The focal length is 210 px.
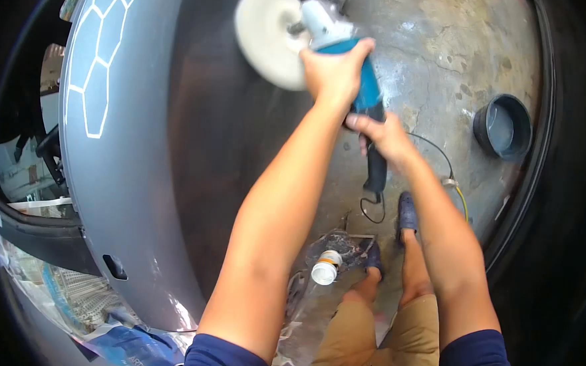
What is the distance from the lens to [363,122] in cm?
30.3

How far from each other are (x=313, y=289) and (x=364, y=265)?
0.402 metres

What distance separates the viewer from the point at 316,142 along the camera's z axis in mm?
254

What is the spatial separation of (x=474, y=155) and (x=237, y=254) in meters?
1.081

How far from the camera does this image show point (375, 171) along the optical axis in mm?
387

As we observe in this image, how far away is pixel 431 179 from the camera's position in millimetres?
272

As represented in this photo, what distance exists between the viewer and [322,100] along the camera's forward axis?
0.261m

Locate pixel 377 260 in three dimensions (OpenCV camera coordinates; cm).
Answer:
(44.1, 41.4, 96.6)

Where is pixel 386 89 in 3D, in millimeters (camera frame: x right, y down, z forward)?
(440, -447, 832)

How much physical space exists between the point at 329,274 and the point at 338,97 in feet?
2.339

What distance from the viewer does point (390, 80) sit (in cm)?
81.5

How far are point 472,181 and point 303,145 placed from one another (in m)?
0.983

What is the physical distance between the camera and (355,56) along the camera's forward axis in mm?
242

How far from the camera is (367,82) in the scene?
285 mm

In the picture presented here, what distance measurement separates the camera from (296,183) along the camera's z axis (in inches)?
9.64

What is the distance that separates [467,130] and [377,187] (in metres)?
0.763

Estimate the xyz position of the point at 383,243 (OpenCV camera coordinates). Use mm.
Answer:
(496, 335, 1016)
